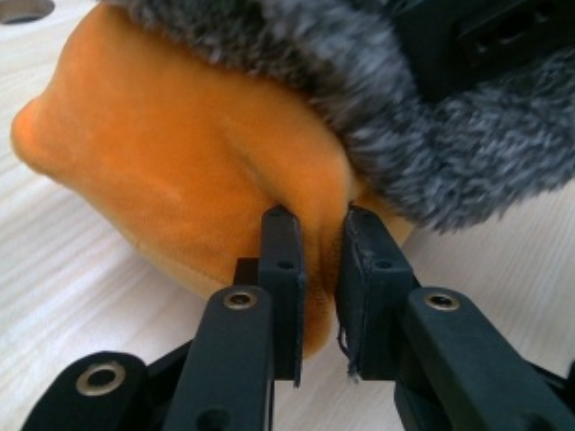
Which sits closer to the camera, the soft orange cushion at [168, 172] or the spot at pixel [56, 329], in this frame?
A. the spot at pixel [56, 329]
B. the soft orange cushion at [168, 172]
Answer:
B. the soft orange cushion at [168, 172]
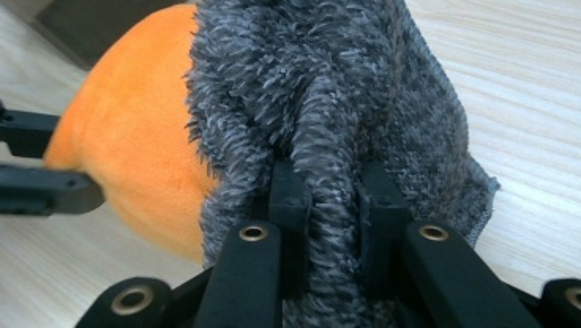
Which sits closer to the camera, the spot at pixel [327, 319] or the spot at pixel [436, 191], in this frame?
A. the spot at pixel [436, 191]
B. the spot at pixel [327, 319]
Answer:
B. the spot at pixel [327, 319]
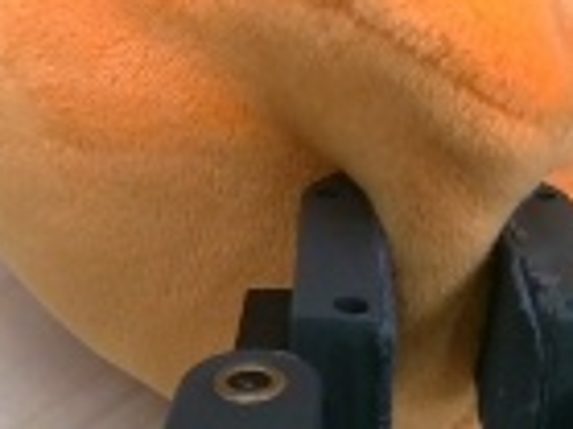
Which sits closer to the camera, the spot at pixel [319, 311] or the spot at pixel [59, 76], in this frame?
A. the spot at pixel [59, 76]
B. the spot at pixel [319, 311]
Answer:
B. the spot at pixel [319, 311]
